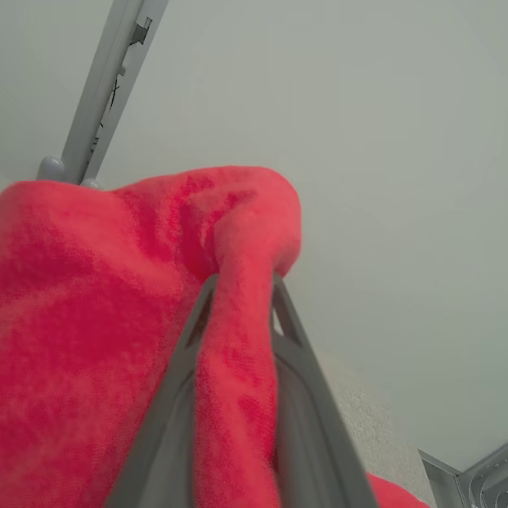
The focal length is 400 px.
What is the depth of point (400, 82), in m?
0.534
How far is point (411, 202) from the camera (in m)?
0.598
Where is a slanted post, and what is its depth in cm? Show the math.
Position in the image: (120, 57)
Endpoints: (99, 40), (144, 58)
Size in pixels = √((144 - 99)² + (58 - 40)²) = 48 px
Physical size ≈ 6.8 cm
Distance = focal length × physical size / size in pixels = 400 × 6.8 / 48 = 56.7 cm
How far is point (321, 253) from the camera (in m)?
0.651
